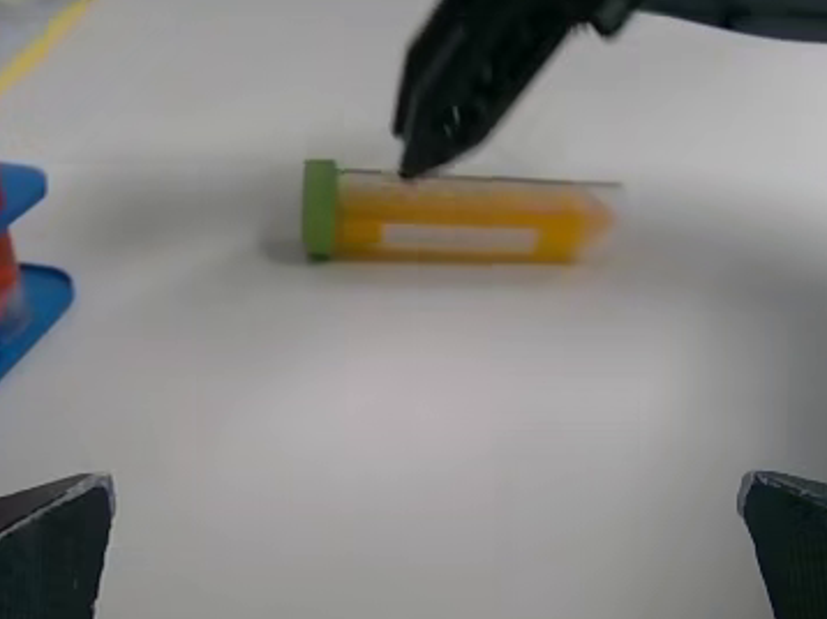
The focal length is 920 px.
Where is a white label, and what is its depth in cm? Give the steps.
Position in the image: (398, 236)
Edge pixels: (382, 236), (536, 241)
Size in pixels = sqrt((536 - 382)**2 + (241 - 236)**2) = 154 px
Actual size ~ 5.6 cm
Distance from the camera = focal length * actual size / size in pixels = 920 * 5.6 / 154 = 33.5 cm
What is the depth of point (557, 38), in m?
0.28
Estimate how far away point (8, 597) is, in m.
0.07
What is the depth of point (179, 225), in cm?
35.7
